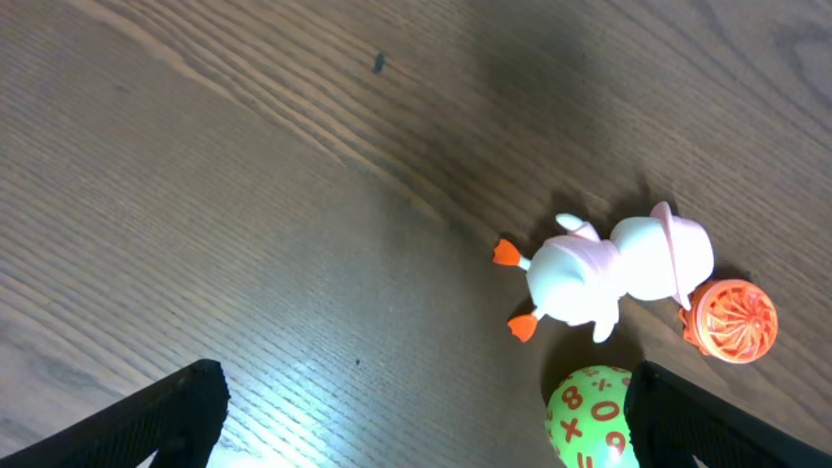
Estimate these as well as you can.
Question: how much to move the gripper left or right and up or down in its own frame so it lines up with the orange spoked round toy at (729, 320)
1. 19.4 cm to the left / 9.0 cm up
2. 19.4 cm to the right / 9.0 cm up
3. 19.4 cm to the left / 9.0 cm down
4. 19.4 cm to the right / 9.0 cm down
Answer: 4. 19.4 cm to the right / 9.0 cm down

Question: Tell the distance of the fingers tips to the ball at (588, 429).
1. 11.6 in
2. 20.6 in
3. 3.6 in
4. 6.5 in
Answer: 4. 6.5 in

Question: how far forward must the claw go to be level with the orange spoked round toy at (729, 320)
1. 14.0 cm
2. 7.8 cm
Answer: 1. 14.0 cm

